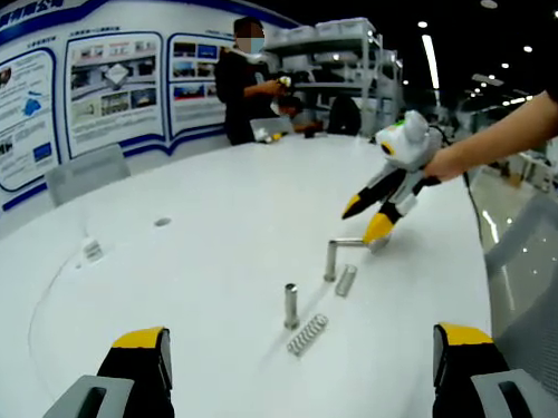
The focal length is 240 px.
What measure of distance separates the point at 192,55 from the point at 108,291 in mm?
2480

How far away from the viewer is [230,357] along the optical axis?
0.199 meters

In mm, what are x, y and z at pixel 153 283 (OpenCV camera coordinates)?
(-184, 105, 296)

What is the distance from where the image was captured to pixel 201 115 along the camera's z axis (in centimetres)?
229.2

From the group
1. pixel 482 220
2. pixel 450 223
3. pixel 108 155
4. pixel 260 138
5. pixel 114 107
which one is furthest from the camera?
pixel 482 220

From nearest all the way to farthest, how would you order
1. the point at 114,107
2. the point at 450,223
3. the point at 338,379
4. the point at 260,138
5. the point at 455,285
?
the point at 338,379 < the point at 455,285 < the point at 450,223 < the point at 260,138 < the point at 114,107

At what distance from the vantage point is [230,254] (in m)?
0.363

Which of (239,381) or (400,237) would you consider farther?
(400,237)

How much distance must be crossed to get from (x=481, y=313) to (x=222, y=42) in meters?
2.964

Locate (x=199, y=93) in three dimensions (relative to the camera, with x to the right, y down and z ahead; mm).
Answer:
(-855, -1219, 2175)

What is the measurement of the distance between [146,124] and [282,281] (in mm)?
2163

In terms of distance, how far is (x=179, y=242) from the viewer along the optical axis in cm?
39.8

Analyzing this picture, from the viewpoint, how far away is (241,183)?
2.249 ft

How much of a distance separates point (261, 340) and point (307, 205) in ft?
1.145

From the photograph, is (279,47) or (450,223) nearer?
(450,223)

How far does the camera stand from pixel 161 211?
20.62 inches

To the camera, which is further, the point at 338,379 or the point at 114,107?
the point at 114,107

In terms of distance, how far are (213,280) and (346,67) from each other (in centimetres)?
239.3

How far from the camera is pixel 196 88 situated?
2.138m

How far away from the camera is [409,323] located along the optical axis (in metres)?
0.217

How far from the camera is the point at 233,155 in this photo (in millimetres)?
1082

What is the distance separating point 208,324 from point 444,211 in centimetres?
55.7

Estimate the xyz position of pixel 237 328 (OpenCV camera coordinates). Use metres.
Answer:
(-0.048, 0.130, 0.234)
